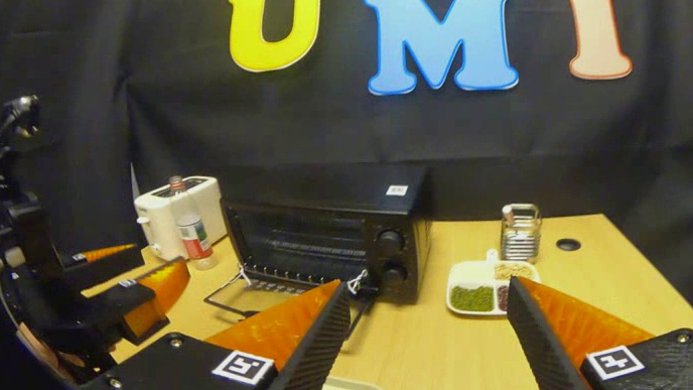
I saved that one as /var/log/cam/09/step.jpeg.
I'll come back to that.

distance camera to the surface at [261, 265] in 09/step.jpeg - 55.3 cm.
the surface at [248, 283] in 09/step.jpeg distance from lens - 55.7 cm.
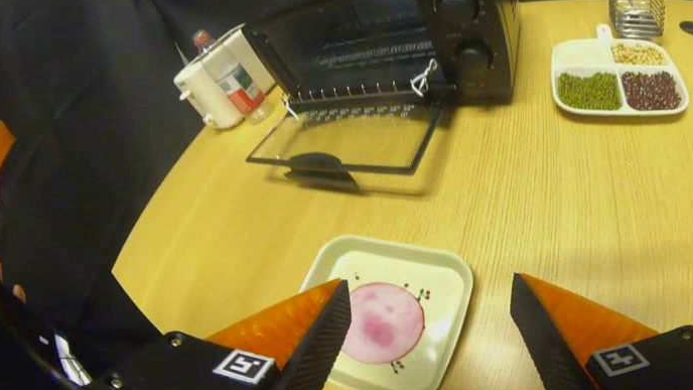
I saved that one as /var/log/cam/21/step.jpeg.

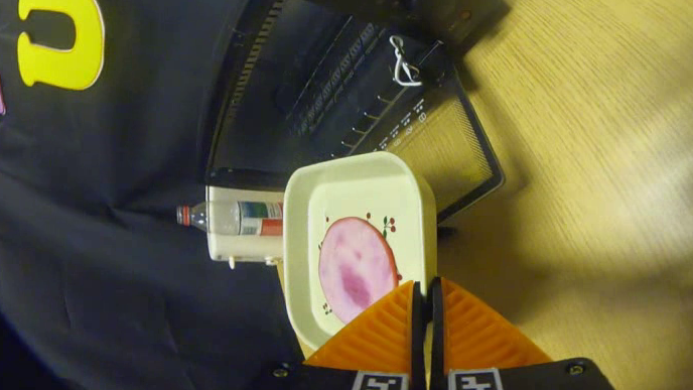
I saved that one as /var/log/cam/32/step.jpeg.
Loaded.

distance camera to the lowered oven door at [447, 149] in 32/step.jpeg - 21.5 cm.
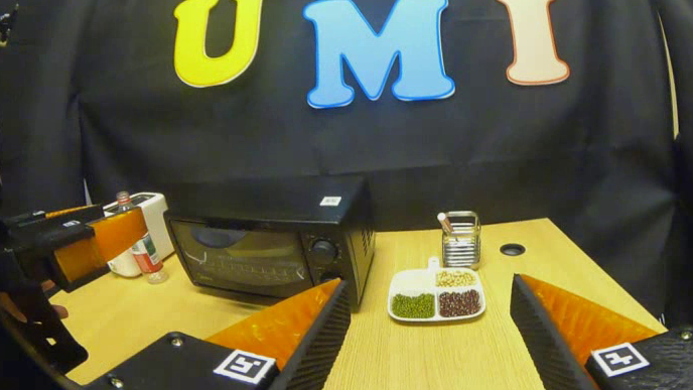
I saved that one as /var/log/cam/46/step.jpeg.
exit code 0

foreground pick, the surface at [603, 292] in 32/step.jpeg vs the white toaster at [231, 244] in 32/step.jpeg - The surface at [603, 292] in 32/step.jpeg.
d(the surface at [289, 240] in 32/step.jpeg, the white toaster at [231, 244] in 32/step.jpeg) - 33.8 cm.
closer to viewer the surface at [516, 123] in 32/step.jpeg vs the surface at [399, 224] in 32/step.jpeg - The surface at [399, 224] in 32/step.jpeg.
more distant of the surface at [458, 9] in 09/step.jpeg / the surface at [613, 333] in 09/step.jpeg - The surface at [458, 9] in 09/step.jpeg.
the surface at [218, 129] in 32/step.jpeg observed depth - 28.3 cm.
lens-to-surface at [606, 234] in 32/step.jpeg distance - 14.5 cm.
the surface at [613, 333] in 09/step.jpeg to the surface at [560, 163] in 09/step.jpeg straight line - 66.8 cm.
